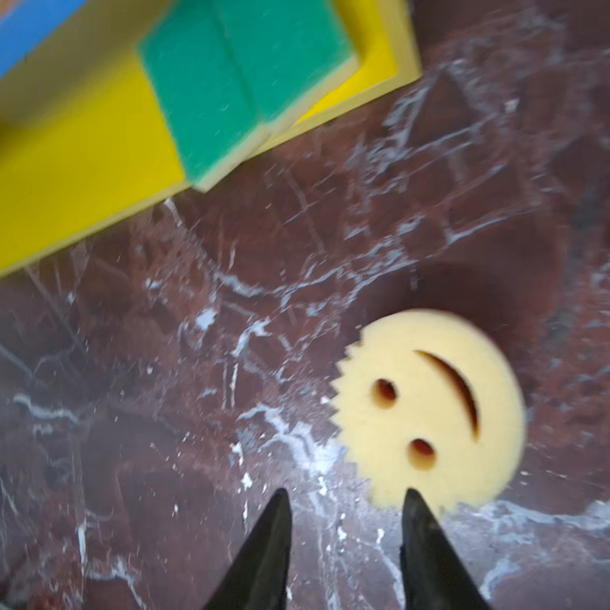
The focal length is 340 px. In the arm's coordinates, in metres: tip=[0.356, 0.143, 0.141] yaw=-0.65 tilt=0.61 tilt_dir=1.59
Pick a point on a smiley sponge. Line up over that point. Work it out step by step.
Smiley sponge: pixel (427, 403)
Spot straight below the gripper: (410, 407)
Error right in the image: about 0.009 m
Error up in the image: about 0.003 m
Image right, in the arm's axes = (cos(yaw), sin(yaw)) = (cos(-0.65), sin(-0.65)) = (0.796, -0.605)
Image up, in the arm's axes = (-sin(yaw), cos(yaw)) = (0.605, 0.796)
Move = error right * image right + error up * image up = 0.009 * (0.796, -0.605) + 0.003 * (0.605, 0.796) = (0.009, -0.003) m
Goal = tip + move = (0.356, 0.143) + (0.009, -0.003) = (0.365, 0.140) m
Distance to move = sqrt(0.009^2 + (-0.003)^2) = 0.009 m
Lined up already (within 0.02 m)? 0.009 < 0.02, so yes
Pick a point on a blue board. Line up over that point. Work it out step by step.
Blue board: pixel (24, 28)
Spot straight below the gripper: (410, 407)
Error right in the image: about -0.124 m
Error up in the image: about 0.152 m
Image right, in the arm's axes = (cos(yaw), sin(yaw)) = (cos(-0.65), sin(-0.65)) = (0.796, -0.605)
Image up, in the arm's axes = (-sin(yaw), cos(yaw)) = (0.605, 0.796)
Move = error right * image right + error up * image up = -0.124 * (0.796, -0.605) + 0.152 * (0.605, 0.796) = (-0.007, 0.196) m
Goal = tip + move = (0.356, 0.143) + (-0.007, 0.196) = (0.349, 0.339) m
Distance to move = sqrt((-0.007)^2 + 0.196^2) = 0.196 m
Lined up already (within 0.02 m)? 0.196 >= 0.02, so no
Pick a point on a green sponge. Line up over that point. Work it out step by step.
Green sponge: pixel (291, 47)
Spot straight below the gripper: (410, 407)
Error right in the image: about -0.069 m
Error up in the image: about 0.199 m
Image right, in the arm's axes = (cos(yaw), sin(yaw)) = (cos(-0.65), sin(-0.65)) = (0.796, -0.605)
Image up, in the arm's axes = (-sin(yaw), cos(yaw)) = (0.605, 0.796)
Move = error right * image right + error up * image up = -0.069 * (0.796, -0.605) + 0.199 * (0.605, 0.796) = (0.065, 0.200) m
Goal = tip + move = (0.356, 0.143) + (0.065, 0.200) = (0.421, 0.343) m
Distance to move = sqrt(0.065^2 + 0.200^2) = 0.210 m
Lined up already (within 0.02 m)? 0.210 >= 0.02, so no
